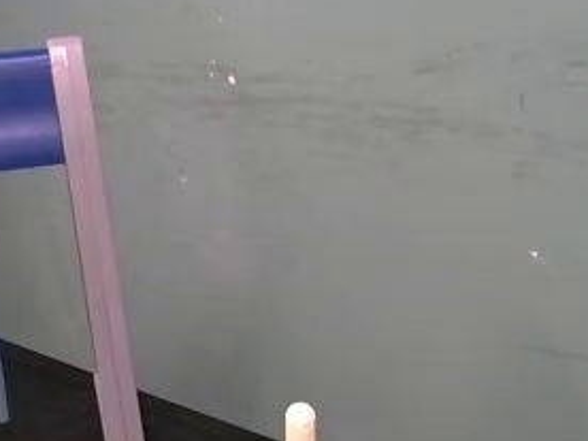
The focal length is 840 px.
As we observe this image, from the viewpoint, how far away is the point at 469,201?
2.443 feet

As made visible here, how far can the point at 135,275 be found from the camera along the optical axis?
3.430 ft

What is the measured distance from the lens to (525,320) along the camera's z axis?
2.429 feet

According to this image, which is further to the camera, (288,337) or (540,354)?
(288,337)

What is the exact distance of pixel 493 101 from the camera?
70.8cm

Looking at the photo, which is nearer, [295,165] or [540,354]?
[540,354]

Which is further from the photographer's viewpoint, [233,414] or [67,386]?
[233,414]

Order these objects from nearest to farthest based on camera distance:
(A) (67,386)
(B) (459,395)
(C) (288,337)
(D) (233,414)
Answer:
1. (A) (67,386)
2. (B) (459,395)
3. (C) (288,337)
4. (D) (233,414)

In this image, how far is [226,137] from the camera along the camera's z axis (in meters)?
0.893

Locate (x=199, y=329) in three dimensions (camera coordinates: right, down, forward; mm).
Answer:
(-115, 132, 1003)

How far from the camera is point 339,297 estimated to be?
2.821 ft

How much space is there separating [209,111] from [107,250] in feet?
1.368

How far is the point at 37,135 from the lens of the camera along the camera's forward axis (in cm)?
49.5

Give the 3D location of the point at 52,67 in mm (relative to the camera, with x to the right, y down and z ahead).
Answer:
(-142, -89, 494)

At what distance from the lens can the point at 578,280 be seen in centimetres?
70.3

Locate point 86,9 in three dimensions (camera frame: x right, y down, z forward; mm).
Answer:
(-236, -237, 967)

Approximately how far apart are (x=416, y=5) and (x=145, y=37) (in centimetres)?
32.8

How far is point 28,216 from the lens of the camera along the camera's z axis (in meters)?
1.150

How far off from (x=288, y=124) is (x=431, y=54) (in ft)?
0.554

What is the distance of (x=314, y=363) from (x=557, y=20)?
42.9cm

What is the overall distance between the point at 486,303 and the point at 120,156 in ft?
1.553

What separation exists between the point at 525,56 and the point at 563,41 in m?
0.032

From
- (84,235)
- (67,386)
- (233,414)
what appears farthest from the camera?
(233,414)
